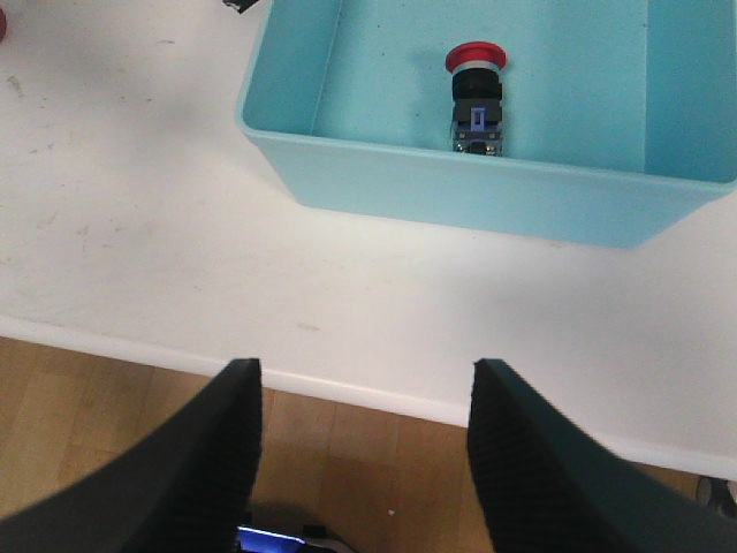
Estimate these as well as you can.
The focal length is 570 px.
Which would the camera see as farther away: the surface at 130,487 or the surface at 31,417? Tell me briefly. That's the surface at 31,417.
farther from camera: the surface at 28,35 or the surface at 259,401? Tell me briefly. Farther: the surface at 28,35
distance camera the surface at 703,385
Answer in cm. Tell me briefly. It's roughly 32.8 cm from the lens.
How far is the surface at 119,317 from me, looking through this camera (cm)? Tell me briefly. About 36.1 cm from the camera.
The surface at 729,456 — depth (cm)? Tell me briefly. The camera is 31.4 cm from the surface at 729,456.
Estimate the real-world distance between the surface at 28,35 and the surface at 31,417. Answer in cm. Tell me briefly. 83.6 cm or so.
